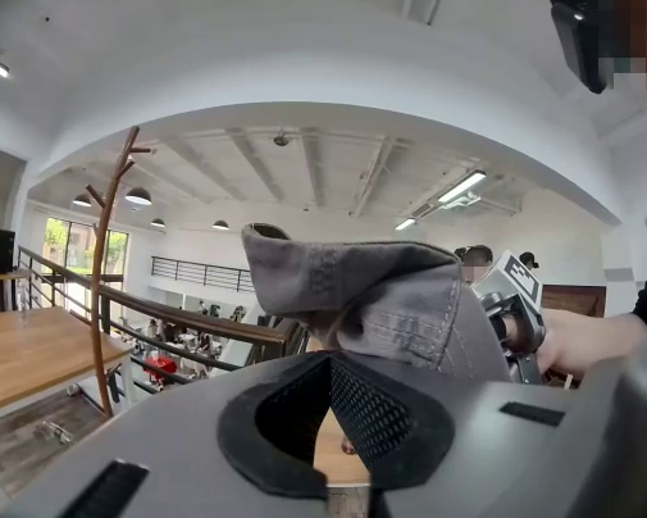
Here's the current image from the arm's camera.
[request] camera to the spot at pixel (351, 366) longer than camera to the spot at pixel (218, 390)?
A: Yes B: No
[reply] A: Yes
[request] Can you tell how far the spot at pixel (340, 399) is from the camera?
A: 129 mm B: 91 mm C: 182 mm D: 257 mm
[reply] B: 91 mm
[request] Along the viewing direction, how far away is the spot at pixel (279, 384)?
A: 71 mm B: 113 mm C: 179 mm
[reply] A: 71 mm
[request] From the viewpoint of this shot, is the spot at pixel (361, 399) under 30 mm away?
A: No B: Yes
[reply] A: No
[request] Where along the depth axis is the spot at pixel (201, 392), counting from the camera?
A: 109 mm B: 61 mm
[reply] B: 61 mm
[request] the depth at the spot at pixel (267, 398)?
A: 39 mm B: 61 mm
[reply] B: 61 mm
[request] how far is it the spot at pixel (361, 399) to the spot at pixel (279, 384)
A: 37 mm B: 58 mm
[reply] A: 37 mm
